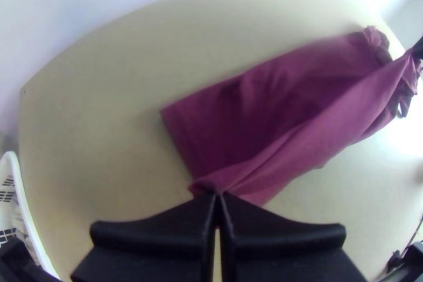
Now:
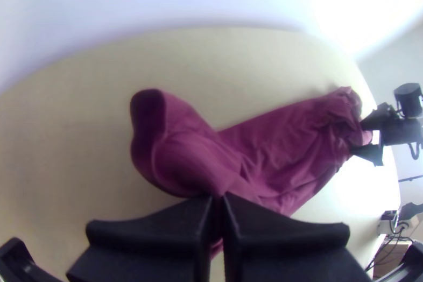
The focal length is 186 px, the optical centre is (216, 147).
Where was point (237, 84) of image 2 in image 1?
[271, 19]
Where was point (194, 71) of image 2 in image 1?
[232, 12]
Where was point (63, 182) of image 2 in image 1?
[116, 106]
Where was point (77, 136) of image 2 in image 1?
[131, 67]
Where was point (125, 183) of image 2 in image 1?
[182, 95]
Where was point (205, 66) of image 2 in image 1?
[241, 9]
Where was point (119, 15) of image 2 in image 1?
out of view
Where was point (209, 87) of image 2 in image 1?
[247, 21]
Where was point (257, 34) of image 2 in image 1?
out of view
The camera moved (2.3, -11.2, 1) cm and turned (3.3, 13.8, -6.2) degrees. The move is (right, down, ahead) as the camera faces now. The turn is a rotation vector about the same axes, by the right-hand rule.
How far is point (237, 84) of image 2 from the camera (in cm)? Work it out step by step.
Same point in image 1: (271, 19)
Lens distortion: too large to triangulate
Depth by eye ≈ 31.2 cm
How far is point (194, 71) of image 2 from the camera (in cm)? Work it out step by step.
Same point in image 1: (232, 12)
Lens distortion: too large to triangulate
Depth by eye ≈ 29.1 cm
